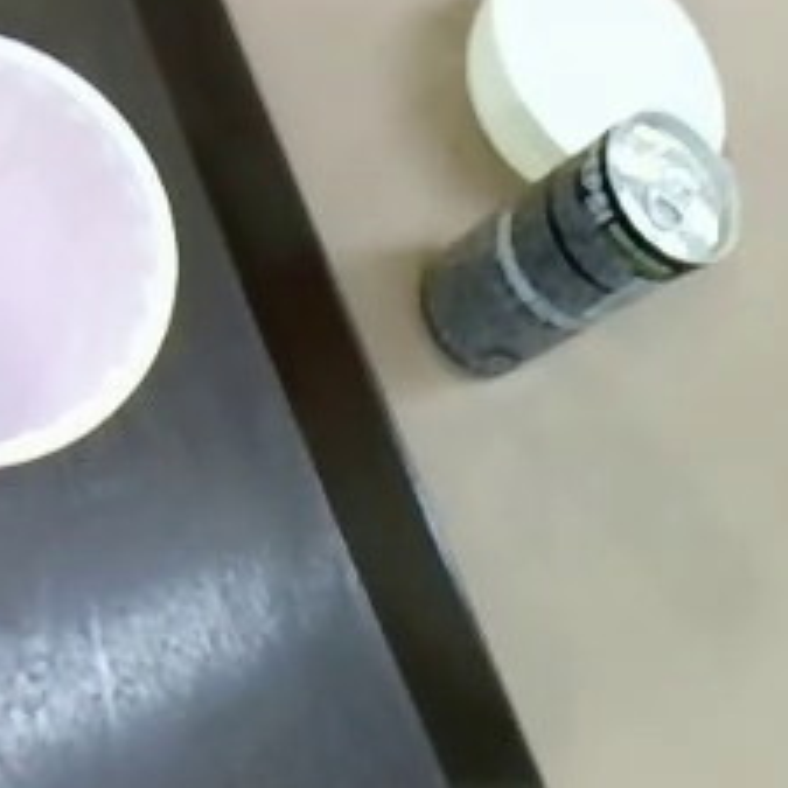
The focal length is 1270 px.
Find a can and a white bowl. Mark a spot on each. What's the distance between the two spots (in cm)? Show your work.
Can: at (639, 211), depth ≈ 36.3 cm
White bowl: at (576, 47), depth ≈ 45.9 cm
Gap in the image plane ≈ 8.7 cm
Depth gap = 45.9 - 36.3 = 9.6 cm
Distance = √(gap in the image plane² + depth gap²) = √(8.7² + 9.6²) = 13.0 cm
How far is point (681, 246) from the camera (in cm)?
36.8
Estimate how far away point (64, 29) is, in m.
0.380
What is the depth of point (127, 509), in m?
0.359
